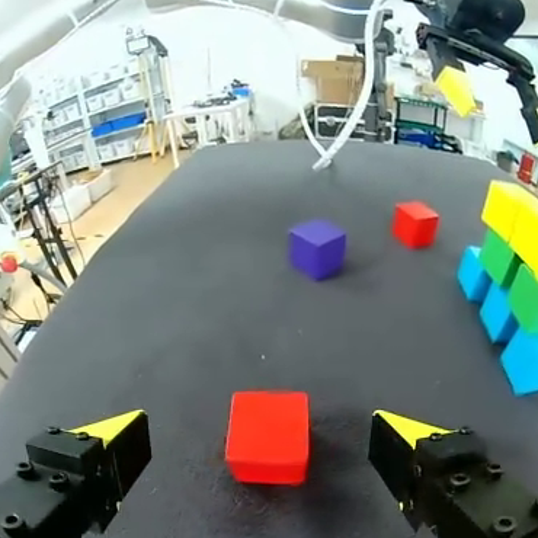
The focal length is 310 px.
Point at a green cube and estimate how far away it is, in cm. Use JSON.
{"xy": [534, 310], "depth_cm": 12.2}
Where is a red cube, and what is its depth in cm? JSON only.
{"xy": [269, 420], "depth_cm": 10.1}
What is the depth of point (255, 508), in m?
0.11
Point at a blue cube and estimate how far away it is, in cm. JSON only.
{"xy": [534, 358], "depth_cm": 12.1}
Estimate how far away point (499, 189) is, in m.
0.14
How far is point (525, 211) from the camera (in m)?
0.12
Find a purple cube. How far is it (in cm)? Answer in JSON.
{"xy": [314, 242], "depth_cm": 20.2}
